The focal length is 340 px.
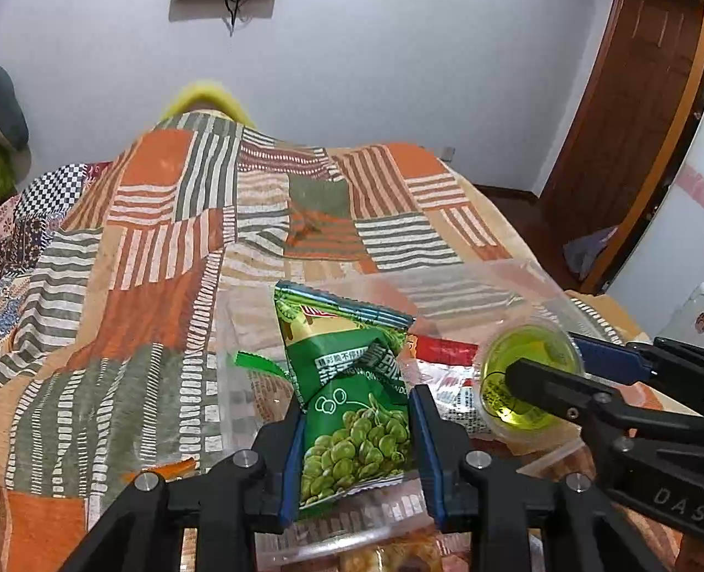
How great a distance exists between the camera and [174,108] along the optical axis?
1136 millimetres

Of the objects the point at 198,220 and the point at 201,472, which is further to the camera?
the point at 198,220

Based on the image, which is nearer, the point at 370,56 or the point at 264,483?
the point at 264,483

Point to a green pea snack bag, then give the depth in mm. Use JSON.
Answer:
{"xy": [349, 394], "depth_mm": 97}

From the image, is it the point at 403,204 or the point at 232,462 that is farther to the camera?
the point at 403,204

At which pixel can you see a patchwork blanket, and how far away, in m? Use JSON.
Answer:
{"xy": [154, 284], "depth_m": 0.387}

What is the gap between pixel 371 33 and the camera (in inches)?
46.44

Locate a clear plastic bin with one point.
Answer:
(506,279)

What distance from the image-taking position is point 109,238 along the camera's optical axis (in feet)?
1.34

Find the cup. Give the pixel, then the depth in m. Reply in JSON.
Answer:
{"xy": [544, 345], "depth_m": 0.133}

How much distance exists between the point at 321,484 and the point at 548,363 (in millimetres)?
112

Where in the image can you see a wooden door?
(633,103)

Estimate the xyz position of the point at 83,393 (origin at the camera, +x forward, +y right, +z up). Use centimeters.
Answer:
(20.4, -22.4, -8.3)

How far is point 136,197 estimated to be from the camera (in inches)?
18.34

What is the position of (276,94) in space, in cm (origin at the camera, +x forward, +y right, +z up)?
(127.0, -33.0, 83.0)

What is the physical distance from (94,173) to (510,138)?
2.09m

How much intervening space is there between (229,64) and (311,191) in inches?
41.03

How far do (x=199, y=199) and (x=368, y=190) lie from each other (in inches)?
11.74

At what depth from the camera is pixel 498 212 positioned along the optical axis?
59.7 centimetres

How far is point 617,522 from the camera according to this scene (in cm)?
4.1

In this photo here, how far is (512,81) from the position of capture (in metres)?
1.50

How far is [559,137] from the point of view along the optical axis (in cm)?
182.5
